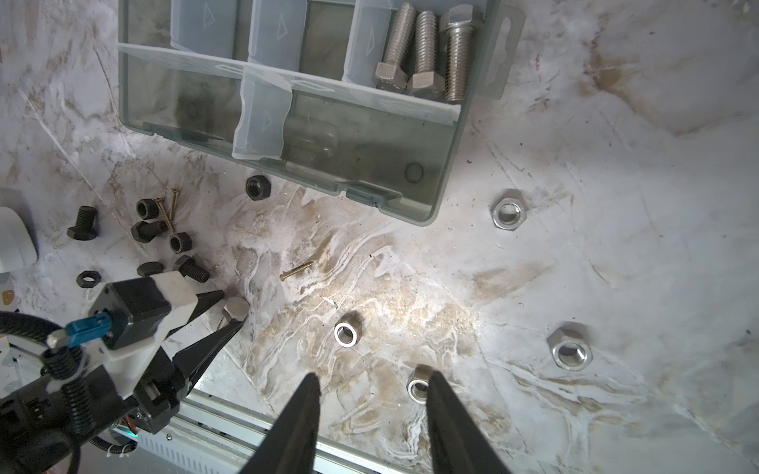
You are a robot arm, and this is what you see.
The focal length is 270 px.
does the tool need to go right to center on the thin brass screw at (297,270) no
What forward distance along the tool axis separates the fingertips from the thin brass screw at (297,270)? 161 millimetres
